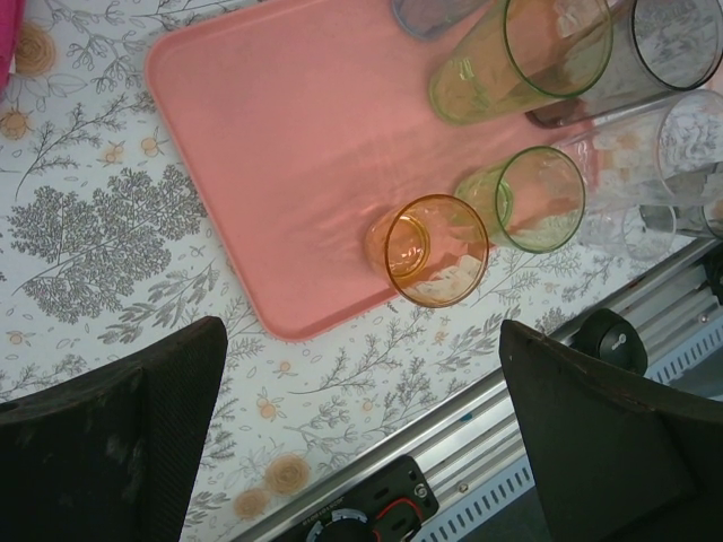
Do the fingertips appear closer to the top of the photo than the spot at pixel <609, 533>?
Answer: yes
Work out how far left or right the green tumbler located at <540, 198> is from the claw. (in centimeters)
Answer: right by 16.6
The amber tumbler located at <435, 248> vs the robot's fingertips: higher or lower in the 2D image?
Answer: higher
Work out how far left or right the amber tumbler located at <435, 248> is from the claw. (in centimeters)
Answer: right by 6.9
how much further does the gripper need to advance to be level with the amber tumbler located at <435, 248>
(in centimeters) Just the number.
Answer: 20.2
